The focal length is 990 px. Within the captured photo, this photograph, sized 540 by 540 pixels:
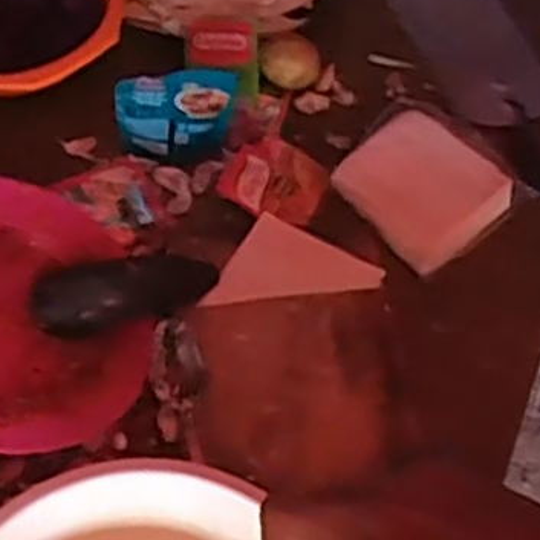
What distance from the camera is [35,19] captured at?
2.816ft

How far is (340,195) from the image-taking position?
0.808 m

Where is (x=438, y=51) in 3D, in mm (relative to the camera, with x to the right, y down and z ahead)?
(156, -204, 925)

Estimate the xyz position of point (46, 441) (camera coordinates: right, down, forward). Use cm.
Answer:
(-14.6, 11.2, 64.1)

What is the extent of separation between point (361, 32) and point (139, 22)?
21.1cm

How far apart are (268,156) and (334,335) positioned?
16.9 cm

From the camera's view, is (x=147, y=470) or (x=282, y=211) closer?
(x=147, y=470)

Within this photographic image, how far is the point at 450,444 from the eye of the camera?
2.130 feet

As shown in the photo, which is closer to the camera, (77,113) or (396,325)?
(396,325)

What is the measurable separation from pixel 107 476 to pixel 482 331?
33.3cm

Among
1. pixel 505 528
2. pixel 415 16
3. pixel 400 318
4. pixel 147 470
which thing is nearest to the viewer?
pixel 505 528

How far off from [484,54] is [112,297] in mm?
442

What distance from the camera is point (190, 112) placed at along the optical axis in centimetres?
77.9

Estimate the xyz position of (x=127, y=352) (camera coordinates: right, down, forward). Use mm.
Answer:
(-104, 60, 718)

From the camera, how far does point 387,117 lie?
2.775 ft

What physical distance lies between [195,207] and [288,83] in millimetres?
163

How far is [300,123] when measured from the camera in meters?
0.856

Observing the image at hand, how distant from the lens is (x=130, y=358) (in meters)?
0.715

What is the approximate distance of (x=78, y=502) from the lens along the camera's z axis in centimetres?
57.4

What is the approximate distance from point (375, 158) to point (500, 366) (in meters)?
0.195

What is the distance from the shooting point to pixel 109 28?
866 millimetres

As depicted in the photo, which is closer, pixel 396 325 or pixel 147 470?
pixel 147 470

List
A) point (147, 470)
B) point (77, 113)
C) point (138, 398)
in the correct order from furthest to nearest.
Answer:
1. point (77, 113)
2. point (138, 398)
3. point (147, 470)
